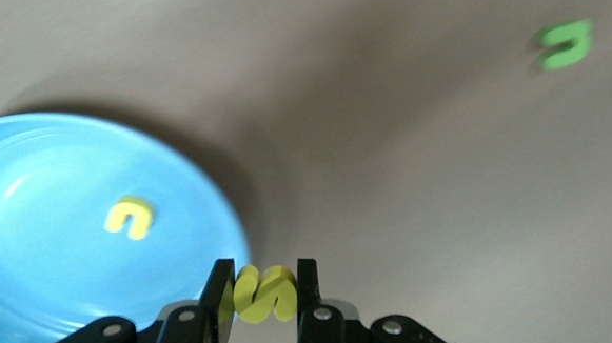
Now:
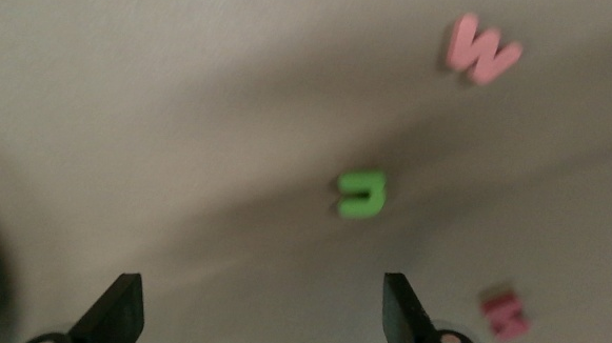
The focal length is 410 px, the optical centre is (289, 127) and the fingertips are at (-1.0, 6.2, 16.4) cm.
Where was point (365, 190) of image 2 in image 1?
[570, 39]
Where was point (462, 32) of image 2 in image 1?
out of view
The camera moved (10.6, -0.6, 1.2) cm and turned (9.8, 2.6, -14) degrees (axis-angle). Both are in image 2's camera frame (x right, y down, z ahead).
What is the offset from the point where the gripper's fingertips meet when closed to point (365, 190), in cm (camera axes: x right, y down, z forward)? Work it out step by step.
In image 1: (570, 39)
Lens distortion: small
With the camera's turn undone = (570, 39) rotated by (-9.8, -2.6, 14) degrees = (546, 177)
Parallax in x = 546 − 365 = 181 px
Pixels from centre = 546 − 289 = 257 px
Depth = (focal length × move right − pixels from centre × move ahead) ÷ parallax = (410 × 10.6 − 257 × 1.2) ÷ 181 = (4346 − 308.4) ÷ 181 = 4037.6 ÷ 181 = 22.3 cm
Right of the camera = (x − centre x) × depth ÷ focal length = (365 − 289) × 22.3 ÷ 410 = 4.1 cm
Down from the camera = (y − centre y) × depth ÷ focal length = (190 − 127) × 22.3 ÷ 410 = 3.4 cm
From the fingertips = (right, down, depth) − fingertips = (4.1, 3.4, 22.3) − (-1.0, 6.2, 16.4) = (5.1, -2.8, 5.9) cm
If I closed now, would that point be between the fingertips? no
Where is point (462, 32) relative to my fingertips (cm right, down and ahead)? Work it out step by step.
In image 1: out of view, so can't triangulate
Depth ≈ 19.7 cm
Right of the camera = (x − centre x) × depth ÷ focal length = (462 − 289) × 19.7 ÷ 410 = 8.3 cm
Down from the camera = (y − centre y) × depth ÷ focal length = (32 − 127) × 19.7 ÷ 410 = -4.6 cm
From the fingertips = (right, down, depth) − fingertips = (8.3, -4.6, 19.7) − (-1.0, 6.2, 16.4) = (9.3, -10.8, 3.3) cm
If I closed now, would that point be between the fingertips? no
